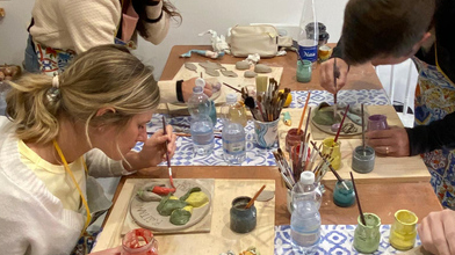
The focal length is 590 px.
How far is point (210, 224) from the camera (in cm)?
123.2
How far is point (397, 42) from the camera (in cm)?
123.4
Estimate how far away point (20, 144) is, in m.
1.14
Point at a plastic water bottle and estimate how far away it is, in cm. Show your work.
Pixel: (305, 211)
Endpoints: (304, 247), (305, 170)
Size in pixels = sqrt((305 - 304)^2 + (247 - 170)^2) = 77 px
Actual size: about 15.4 cm
Distance from the camera = focal length * actual size / size in pixels = 590 * 15.4 / 77 = 118.0 cm
